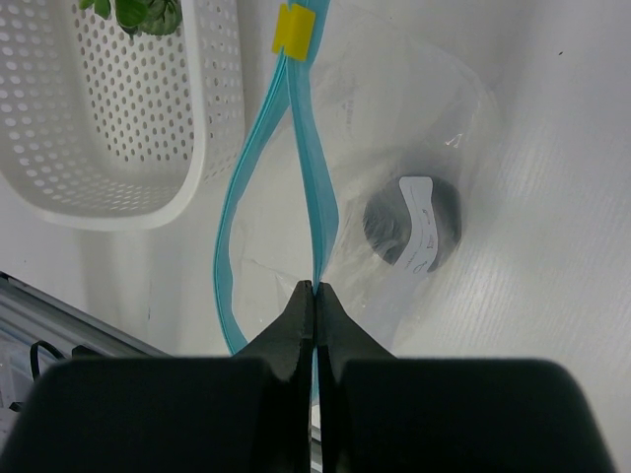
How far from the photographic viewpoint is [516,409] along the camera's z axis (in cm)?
3.2

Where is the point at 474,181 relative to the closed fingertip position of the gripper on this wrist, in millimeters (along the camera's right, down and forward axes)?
(108, -60, 114)

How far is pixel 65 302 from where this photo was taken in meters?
0.492

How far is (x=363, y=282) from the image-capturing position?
31.5cm

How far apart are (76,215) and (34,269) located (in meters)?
0.268

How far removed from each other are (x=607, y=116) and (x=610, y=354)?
0.157 metres

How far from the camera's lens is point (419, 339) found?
0.312 metres

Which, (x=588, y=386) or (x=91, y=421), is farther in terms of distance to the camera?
(x=588, y=386)

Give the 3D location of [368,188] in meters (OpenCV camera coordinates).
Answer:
(0.037, -0.039, 0.292)

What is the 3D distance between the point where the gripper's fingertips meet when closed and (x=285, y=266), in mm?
195

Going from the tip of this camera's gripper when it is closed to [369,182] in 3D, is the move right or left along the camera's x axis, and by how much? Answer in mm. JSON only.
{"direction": "right", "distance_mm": 39}

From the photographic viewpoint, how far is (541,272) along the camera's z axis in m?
0.262

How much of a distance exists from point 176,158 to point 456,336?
11.28 inches

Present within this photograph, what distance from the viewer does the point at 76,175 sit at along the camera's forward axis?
0.368 meters

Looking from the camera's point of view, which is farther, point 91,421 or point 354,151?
point 354,151

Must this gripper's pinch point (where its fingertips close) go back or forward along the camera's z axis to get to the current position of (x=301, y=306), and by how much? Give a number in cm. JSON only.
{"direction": "back", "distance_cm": 3.5}

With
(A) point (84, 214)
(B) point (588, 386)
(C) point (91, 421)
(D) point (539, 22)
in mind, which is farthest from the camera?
(A) point (84, 214)

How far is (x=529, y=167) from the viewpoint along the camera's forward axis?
248 mm

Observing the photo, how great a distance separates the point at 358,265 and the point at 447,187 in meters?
0.092

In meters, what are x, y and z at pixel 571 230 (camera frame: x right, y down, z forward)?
(0.164, -0.007, 0.248)

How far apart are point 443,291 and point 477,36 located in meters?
0.175

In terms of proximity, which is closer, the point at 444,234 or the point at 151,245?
the point at 444,234

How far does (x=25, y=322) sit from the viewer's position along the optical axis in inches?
21.39

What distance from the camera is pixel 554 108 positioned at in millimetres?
234

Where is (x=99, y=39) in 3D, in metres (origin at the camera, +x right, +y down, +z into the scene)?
(-0.203, -0.185, 0.351)

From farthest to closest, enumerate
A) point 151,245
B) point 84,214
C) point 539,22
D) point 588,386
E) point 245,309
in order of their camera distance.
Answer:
point 151,245
point 245,309
point 84,214
point 588,386
point 539,22

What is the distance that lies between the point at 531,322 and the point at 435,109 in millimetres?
165
